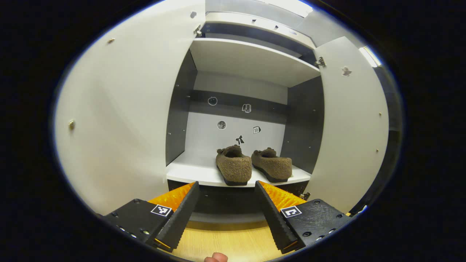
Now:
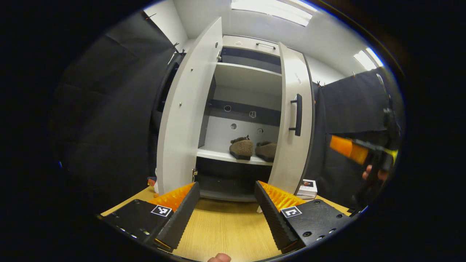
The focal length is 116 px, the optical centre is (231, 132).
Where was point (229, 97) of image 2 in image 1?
[215, 86]
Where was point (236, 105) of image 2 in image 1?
[224, 96]
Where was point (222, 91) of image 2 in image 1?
[206, 78]
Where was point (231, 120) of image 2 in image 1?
[218, 116]
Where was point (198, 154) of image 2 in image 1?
[169, 177]
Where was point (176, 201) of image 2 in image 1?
on the gripper
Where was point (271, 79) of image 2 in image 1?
[274, 61]
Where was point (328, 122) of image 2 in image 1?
hidden
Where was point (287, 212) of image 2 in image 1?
on the gripper
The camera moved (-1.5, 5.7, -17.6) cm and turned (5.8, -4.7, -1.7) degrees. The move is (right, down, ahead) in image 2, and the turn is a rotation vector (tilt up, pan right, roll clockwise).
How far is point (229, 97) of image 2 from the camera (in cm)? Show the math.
Same point in image 1: (215, 86)
Lens distortion: too large to triangulate
Estimated depth ≈ 70.3 cm
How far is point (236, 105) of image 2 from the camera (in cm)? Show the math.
Same point in image 1: (224, 96)
Lens distortion: too large to triangulate
Estimated depth ≈ 69.8 cm
